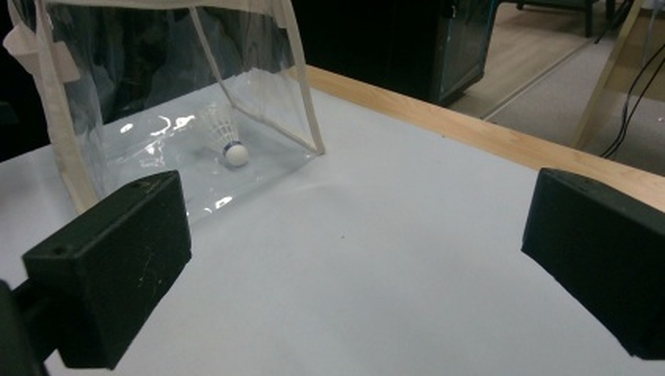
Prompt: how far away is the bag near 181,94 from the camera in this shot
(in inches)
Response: 19.9 in

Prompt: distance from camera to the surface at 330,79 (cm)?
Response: 63.9 cm

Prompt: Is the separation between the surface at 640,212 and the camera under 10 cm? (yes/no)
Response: yes

